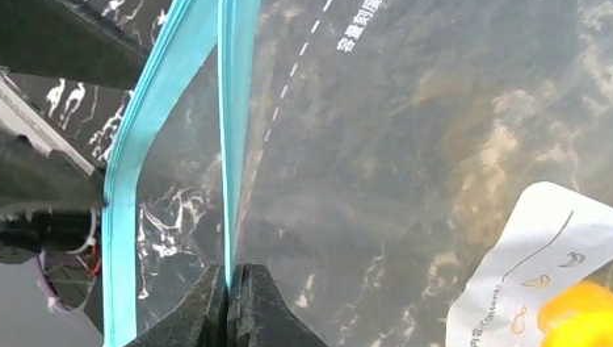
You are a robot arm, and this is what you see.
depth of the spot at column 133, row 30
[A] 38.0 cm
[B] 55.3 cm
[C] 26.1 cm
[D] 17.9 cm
[B]

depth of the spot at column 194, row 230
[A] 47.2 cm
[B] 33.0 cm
[A]

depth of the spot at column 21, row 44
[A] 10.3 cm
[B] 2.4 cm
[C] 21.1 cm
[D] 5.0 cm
[C]

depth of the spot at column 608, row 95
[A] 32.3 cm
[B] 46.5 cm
[A]

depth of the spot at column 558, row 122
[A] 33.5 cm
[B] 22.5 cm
[A]

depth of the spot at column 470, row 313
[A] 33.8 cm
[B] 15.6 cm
[A]

